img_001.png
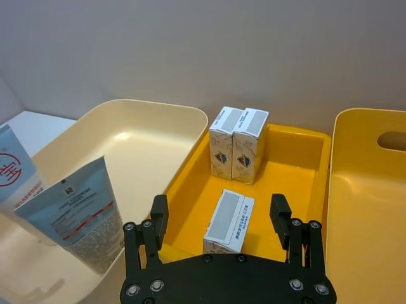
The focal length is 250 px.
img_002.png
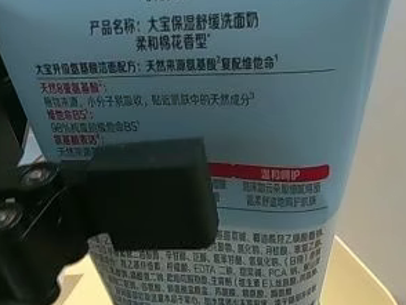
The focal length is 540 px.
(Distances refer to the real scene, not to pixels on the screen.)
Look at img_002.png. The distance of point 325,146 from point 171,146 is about 3 centimetres.
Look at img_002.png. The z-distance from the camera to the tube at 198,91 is 9 centimetres.
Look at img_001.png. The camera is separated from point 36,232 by 33 centimetres.
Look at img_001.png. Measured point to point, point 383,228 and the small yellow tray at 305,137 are 15 centimetres apart.
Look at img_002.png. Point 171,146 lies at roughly 9 centimetres from the camera.
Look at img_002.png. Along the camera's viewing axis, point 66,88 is 9 centimetres out.
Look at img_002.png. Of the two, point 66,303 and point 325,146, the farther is point 66,303.
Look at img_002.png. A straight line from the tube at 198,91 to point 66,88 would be 2 centimetres long.
